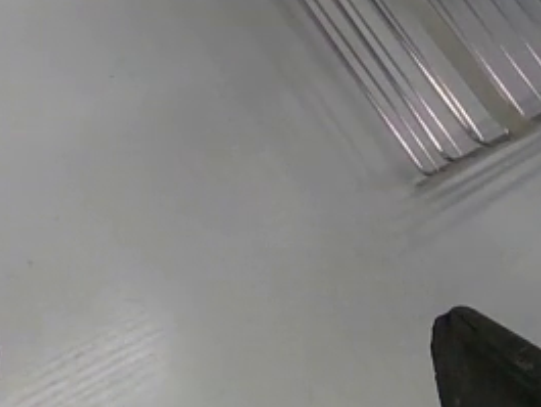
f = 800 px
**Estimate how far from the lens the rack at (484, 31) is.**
About 0.669 m from the camera.

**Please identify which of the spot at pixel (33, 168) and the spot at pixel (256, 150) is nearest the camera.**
The spot at pixel (33, 168) is closer.

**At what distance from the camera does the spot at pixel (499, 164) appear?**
Somewhere near 0.593 m.

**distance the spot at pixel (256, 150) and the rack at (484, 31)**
~0.281 m

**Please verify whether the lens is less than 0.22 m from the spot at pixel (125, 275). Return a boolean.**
False

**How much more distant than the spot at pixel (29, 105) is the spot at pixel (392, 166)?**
Something like 0.111 m.

